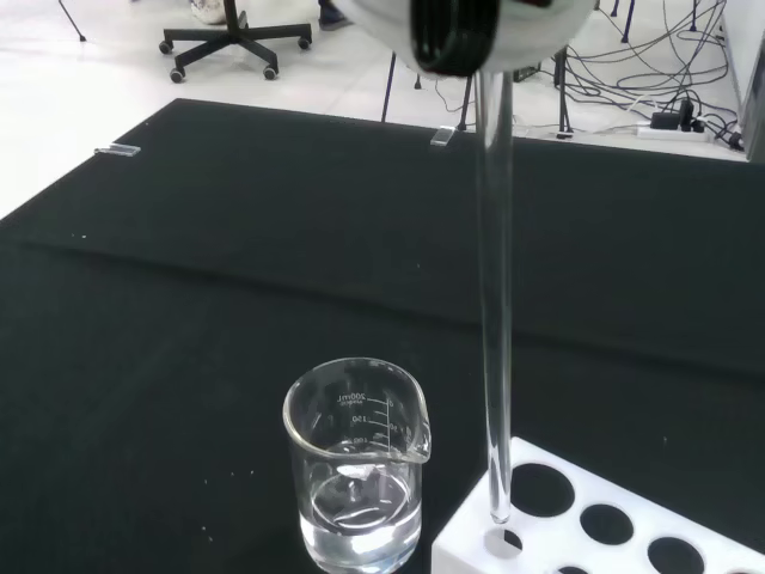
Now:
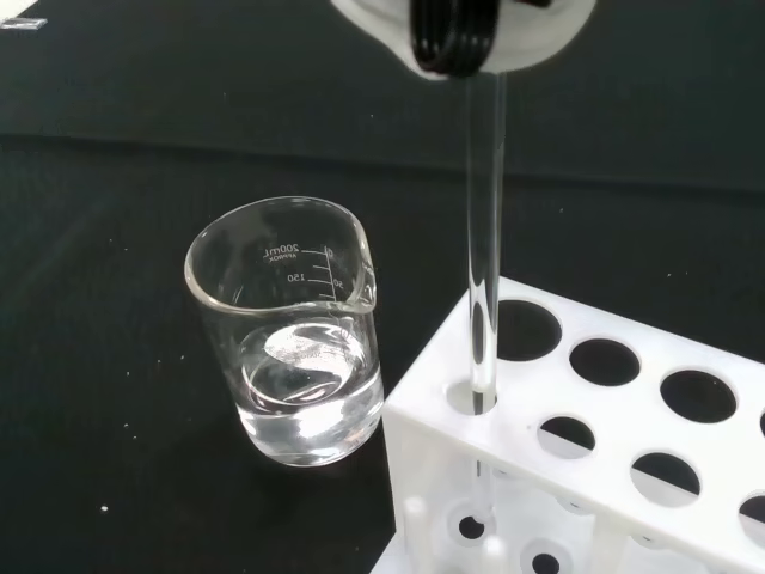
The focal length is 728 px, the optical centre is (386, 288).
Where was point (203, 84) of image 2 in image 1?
[275, 222]
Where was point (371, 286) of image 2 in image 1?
[426, 439]
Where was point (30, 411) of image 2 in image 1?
[124, 507]
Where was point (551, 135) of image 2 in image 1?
[571, 300]
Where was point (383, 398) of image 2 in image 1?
[420, 528]
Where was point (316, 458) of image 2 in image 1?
[362, 572]
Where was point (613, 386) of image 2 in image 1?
[612, 545]
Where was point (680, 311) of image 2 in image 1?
[672, 473]
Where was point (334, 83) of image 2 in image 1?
[386, 232]
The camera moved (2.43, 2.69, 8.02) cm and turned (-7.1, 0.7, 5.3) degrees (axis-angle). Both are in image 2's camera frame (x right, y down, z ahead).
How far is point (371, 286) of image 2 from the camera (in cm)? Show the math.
Match in image 1: (426, 439)
Lens distortion: small
With the camera's turn undone = (426, 439) rotated by (7.1, -0.7, -5.3) degrees = (426, 343)
Shift in y = 343 - 286 = 57 px
Pixels from centre = 343 - 288 = 55 px
Depth = (focal length * move down - pixels from centre * move ahead) / shift = (728 * 2.69 - 55 * 8.02) / 57 = (1958.32 - 441.1) / 57 = 1517.22 / 57 = 26.6 cm
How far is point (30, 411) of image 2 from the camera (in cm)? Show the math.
Match in image 1: (124, 507)
Lens distortion: small
With the camera's turn undone = (124, 507) rotated by (7.1, -0.7, -5.3) degrees = (139, 435)
Shift in x = 139 - 30 = 109 px
Pixels from centre = 139 - 386 = -247 px
Depth = (focal length * move right - pixels from centre * move ahead) / shift = (728 * 2.43 - (-247) * 8.02) / 109 = (1769.04 - (-1980.94)) / 109 = 3749.98 / 109 = 34.4 cm
